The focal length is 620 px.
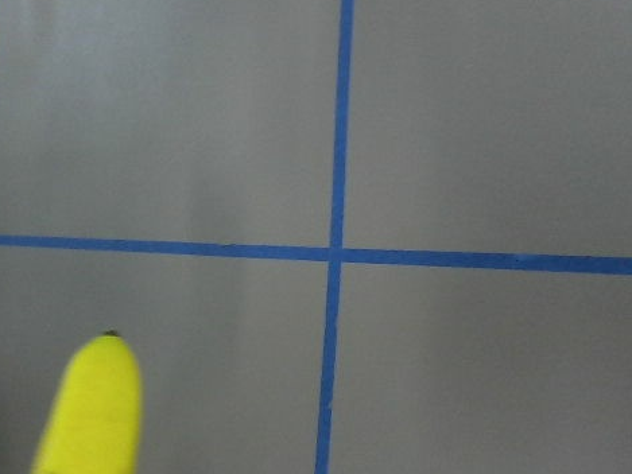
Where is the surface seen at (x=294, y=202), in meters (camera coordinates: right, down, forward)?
(-0.016, -0.026, 0.460)

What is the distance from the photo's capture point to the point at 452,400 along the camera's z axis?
0.404 metres

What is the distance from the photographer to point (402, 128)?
16.86 inches

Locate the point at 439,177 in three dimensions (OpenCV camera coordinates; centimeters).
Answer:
(8.2, -4.0, 41.5)

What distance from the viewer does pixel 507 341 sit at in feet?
1.286

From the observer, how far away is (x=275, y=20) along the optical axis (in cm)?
47.6

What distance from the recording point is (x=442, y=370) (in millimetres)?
407

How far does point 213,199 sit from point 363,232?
0.129 metres

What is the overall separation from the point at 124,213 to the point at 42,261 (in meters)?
0.105

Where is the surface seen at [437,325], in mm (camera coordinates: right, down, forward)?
(79, 57, 410)

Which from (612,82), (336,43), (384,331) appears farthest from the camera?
(336,43)

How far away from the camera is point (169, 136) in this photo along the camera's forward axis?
20.16 inches

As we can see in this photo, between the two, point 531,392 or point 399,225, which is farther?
point 399,225

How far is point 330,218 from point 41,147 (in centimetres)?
30.7

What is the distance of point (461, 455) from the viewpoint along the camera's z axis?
39.9 cm

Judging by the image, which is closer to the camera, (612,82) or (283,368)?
(612,82)

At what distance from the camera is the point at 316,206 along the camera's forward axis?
1.483 ft

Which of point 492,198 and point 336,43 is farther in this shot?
point 336,43

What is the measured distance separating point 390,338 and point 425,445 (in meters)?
0.071

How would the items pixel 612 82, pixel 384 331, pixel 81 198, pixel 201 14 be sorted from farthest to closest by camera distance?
pixel 81 198, pixel 201 14, pixel 384 331, pixel 612 82

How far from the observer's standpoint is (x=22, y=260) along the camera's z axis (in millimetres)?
575

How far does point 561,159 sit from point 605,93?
4.6 cm

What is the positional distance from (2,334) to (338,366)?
0.345 m
